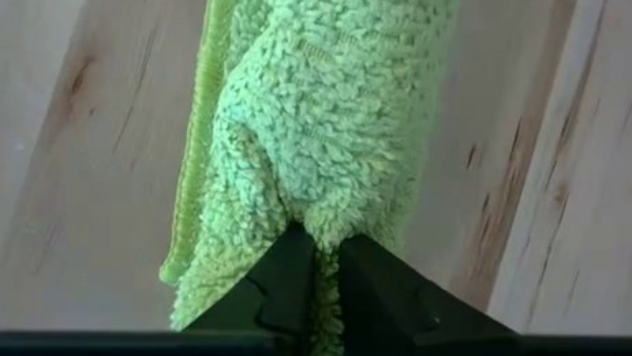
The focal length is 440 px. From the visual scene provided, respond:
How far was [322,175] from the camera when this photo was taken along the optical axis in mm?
97

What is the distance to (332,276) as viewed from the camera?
0.092 metres

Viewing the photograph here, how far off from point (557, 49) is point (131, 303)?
128 mm

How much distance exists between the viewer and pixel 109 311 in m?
0.096

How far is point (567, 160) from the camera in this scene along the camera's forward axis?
0.130 meters

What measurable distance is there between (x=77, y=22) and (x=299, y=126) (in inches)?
1.98

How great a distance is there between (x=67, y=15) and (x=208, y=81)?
0.031m

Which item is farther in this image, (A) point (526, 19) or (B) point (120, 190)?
(A) point (526, 19)

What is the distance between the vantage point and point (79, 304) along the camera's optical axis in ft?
0.308

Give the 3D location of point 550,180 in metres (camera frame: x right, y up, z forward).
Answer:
(0.066, -0.001, 0.129)

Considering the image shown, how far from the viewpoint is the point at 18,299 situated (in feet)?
0.294

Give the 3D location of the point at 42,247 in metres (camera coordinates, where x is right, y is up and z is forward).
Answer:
(-0.058, -0.015, 0.089)

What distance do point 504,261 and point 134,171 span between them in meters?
0.101

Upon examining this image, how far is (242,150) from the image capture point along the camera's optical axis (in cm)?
9.5

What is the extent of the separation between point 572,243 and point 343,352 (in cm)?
8.3

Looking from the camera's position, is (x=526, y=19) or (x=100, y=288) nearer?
(x=100, y=288)

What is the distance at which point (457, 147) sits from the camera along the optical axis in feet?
0.387

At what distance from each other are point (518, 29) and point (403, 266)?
7.6 centimetres

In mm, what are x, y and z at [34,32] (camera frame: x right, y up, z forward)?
(-56, 29, 84)

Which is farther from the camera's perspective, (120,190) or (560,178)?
(560,178)

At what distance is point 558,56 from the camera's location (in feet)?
0.407
